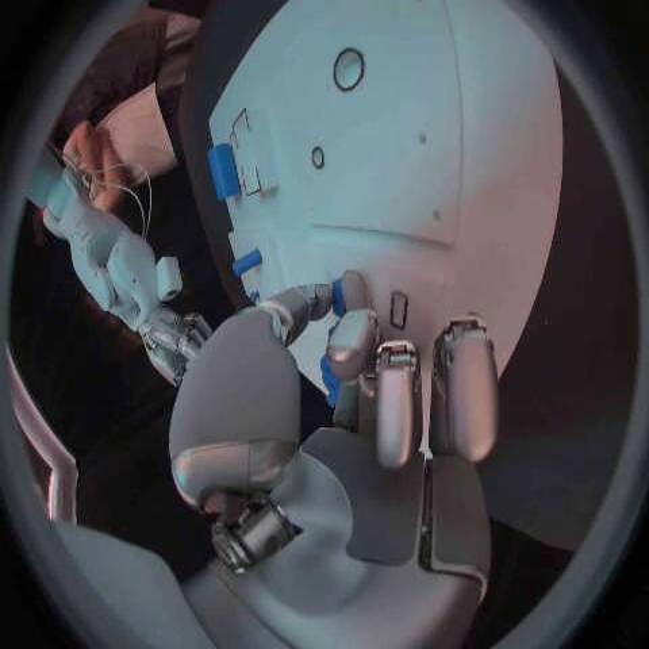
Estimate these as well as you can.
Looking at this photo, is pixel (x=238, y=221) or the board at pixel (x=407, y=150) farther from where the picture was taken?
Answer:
Pixel (x=238, y=221), I'd say.
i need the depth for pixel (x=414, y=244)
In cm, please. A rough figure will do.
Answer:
I'd estimate 9 cm.
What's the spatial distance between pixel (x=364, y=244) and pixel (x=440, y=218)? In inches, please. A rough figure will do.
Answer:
2 in
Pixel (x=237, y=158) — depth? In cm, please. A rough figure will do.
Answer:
Estimated at 17 cm.
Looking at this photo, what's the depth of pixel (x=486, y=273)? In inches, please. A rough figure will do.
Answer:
Maybe 3 in.
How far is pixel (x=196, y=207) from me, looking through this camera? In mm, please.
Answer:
447 mm, roughly.
